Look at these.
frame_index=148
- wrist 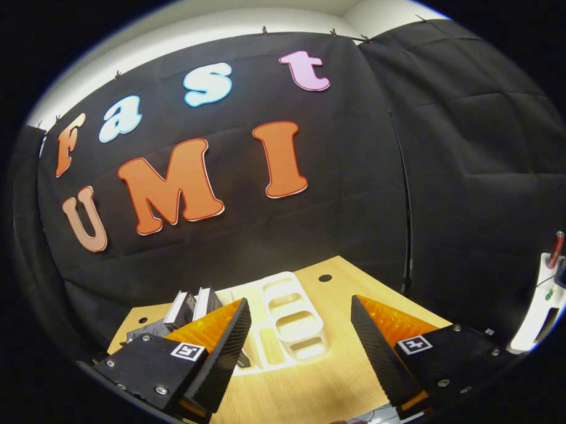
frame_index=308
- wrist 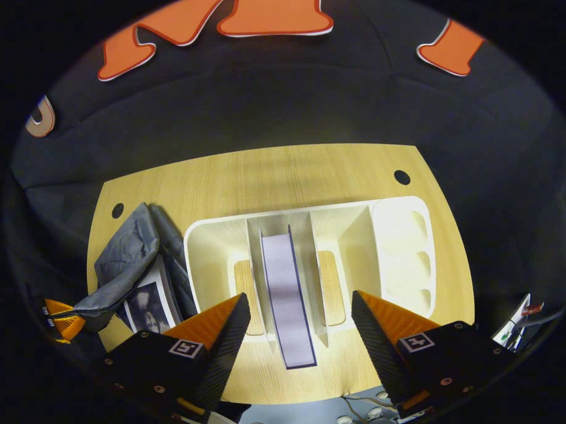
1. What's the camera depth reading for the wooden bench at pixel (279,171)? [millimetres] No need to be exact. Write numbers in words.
four hundred eighty-six millimetres
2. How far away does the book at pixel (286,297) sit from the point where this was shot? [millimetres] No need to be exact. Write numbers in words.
one hundred sixty-two millimetres
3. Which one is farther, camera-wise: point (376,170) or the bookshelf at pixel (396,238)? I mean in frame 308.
point (376,170)
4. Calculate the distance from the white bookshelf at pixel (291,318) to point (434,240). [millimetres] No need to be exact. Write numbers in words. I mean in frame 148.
seven hundred nineteen millimetres
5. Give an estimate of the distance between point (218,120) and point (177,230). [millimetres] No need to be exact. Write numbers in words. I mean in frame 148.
four hundred seventy-eight millimetres
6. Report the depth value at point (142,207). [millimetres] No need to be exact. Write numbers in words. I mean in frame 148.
six hundred six millimetres
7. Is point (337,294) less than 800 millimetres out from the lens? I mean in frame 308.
yes
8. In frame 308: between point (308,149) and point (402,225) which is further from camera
point (308,149)
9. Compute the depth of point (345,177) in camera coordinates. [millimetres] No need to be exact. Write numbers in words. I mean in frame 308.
four hundred seventy-three millimetres
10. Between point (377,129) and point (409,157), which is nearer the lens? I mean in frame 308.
point (377,129)
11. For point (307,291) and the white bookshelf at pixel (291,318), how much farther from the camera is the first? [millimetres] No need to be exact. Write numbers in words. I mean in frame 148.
two hundred forty-three millimetres
